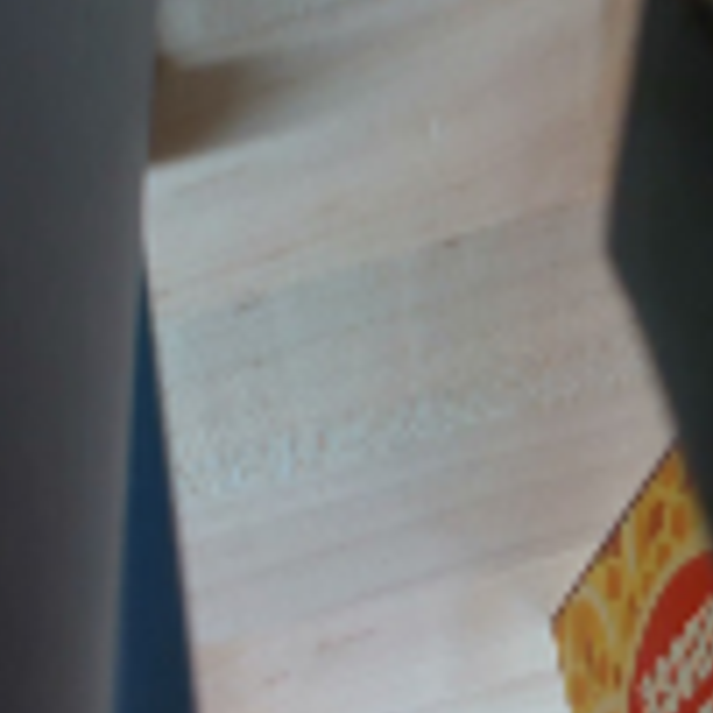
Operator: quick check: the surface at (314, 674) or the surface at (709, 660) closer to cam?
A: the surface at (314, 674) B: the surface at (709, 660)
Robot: B
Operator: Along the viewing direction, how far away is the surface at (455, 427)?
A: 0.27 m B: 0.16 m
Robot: B
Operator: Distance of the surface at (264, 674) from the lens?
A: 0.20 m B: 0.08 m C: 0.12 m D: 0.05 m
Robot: A
